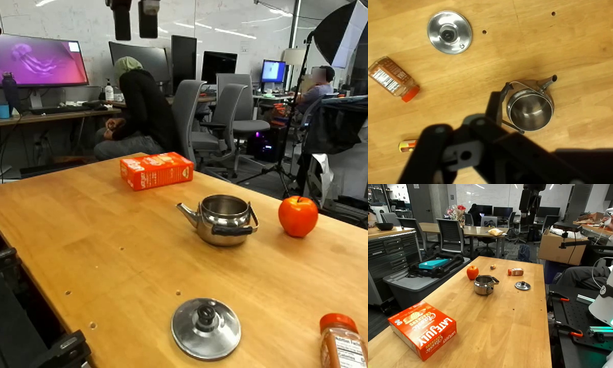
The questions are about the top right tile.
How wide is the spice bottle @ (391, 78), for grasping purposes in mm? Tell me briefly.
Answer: About 56 millimetres across.
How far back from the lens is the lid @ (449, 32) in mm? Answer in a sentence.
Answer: The lid @ (449, 32) sits about 471 millimetres away.
